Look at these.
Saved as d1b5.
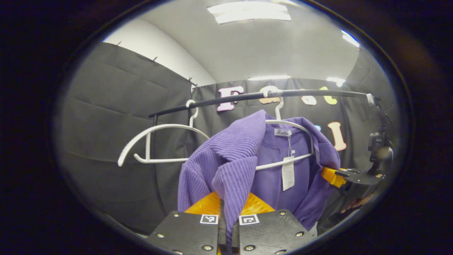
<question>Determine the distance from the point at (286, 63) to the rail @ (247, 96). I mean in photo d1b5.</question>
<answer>about 274.4cm</answer>
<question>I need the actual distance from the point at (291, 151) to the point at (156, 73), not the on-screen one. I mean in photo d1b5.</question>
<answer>about 156.2cm</answer>
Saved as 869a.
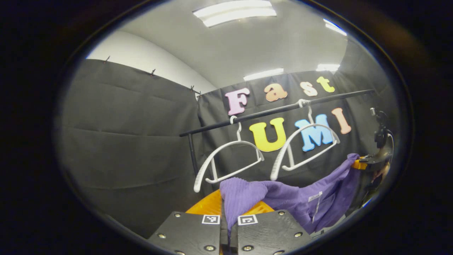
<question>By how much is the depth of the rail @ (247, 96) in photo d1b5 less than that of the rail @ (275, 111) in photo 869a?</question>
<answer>6.8cm</answer>
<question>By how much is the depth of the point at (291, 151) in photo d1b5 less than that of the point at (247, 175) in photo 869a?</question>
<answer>81.3cm</answer>
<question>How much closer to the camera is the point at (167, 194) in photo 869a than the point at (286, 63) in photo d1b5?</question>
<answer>122.6cm</answer>
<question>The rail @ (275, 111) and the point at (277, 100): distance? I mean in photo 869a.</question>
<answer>about 101.2cm</answer>
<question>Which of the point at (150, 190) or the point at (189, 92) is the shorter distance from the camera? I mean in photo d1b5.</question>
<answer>the point at (150, 190)</answer>
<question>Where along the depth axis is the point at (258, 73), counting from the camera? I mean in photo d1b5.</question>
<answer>about 261.3cm</answer>
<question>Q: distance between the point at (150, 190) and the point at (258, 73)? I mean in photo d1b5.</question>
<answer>about 342.2cm</answer>
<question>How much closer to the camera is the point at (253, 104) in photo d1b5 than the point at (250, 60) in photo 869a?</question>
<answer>99.8cm</answer>
